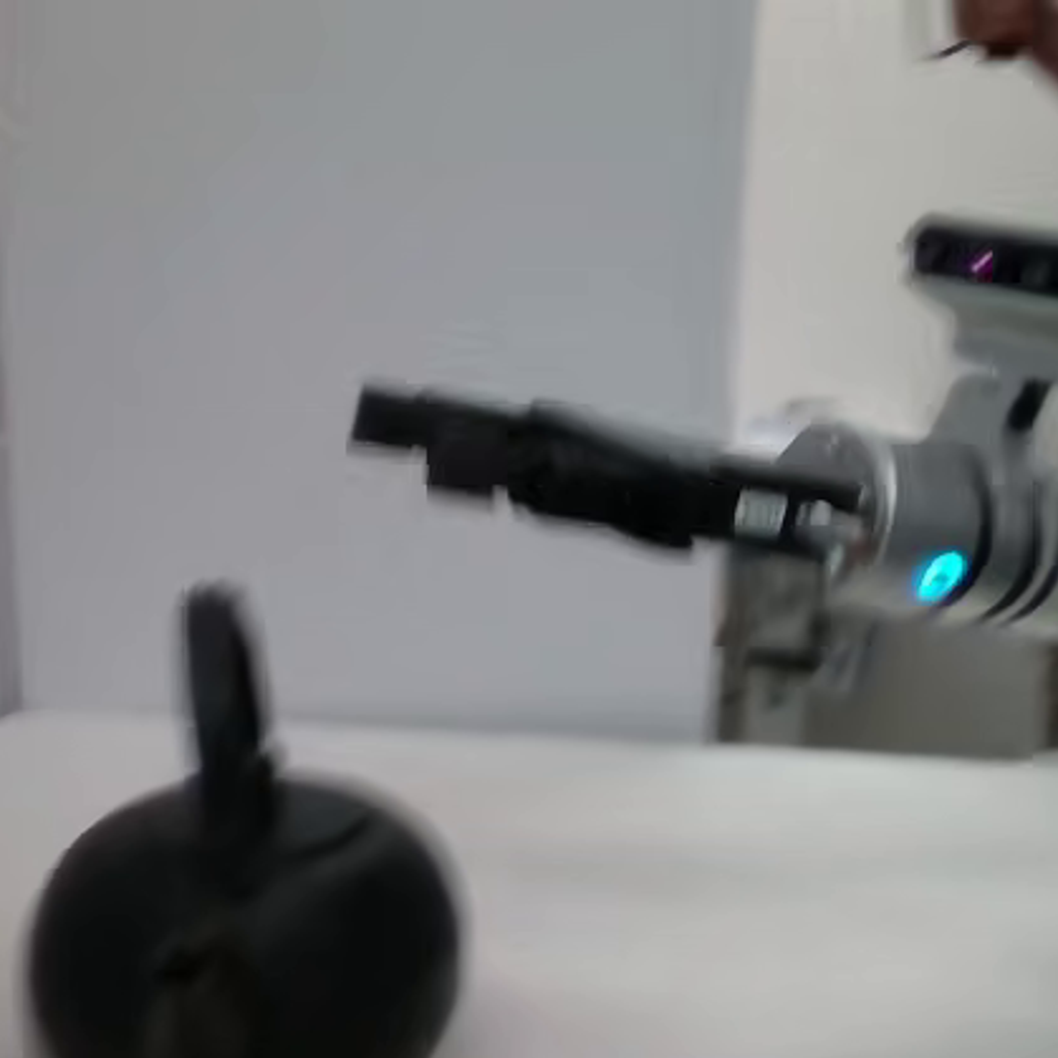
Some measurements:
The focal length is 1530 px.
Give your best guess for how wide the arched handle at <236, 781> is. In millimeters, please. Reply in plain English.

The arched handle at <236, 781> measures 21 millimetres across.

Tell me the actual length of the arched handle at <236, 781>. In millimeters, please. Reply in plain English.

End to end, the arched handle at <236, 781> spans about 72 millimetres.

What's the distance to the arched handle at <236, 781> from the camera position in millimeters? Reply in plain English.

The estimated depth of the arched handle at <236, 781> from the camera is 428 millimetres.

